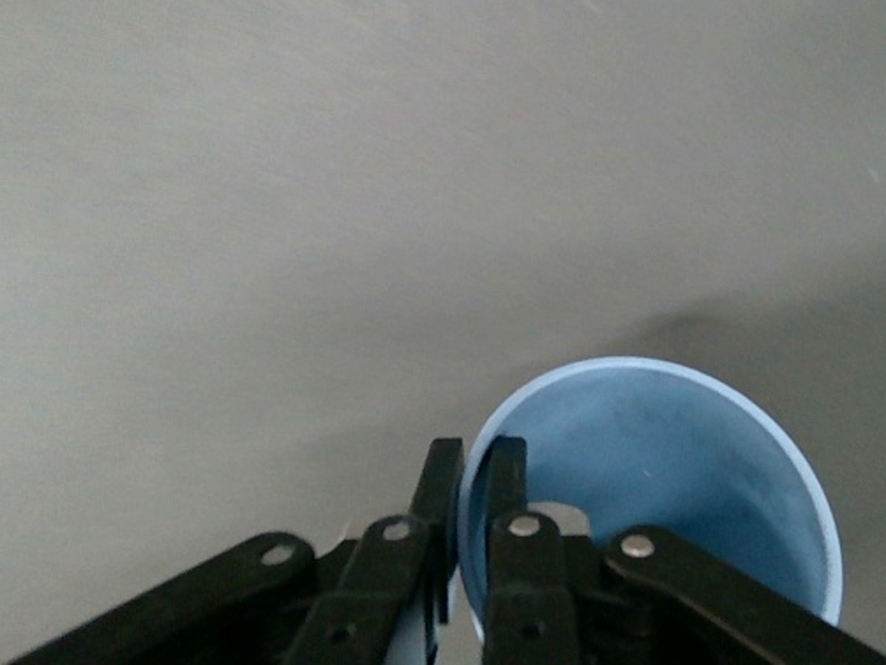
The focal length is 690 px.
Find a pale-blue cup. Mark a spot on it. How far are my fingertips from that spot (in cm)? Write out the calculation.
Where the fingertips would meet: at (479, 507), depth ≈ 16.4 cm
Pale-blue cup: at (659, 463), depth ≈ 17.8 cm
Ahead = object depth − fingertip depth = 17.8 − 16.4 = 1.4 cm
Right of the fingertips ≈ 4.6 cm
Down from the fingertips ≈ -0.6 cm
Total distance = √(ahead² + right² + down²) = √(1.4² + 4.6² + (-0.6)²) = 4.8 cm
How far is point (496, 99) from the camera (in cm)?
19.4
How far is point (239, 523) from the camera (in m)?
0.272
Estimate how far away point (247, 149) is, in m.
0.218
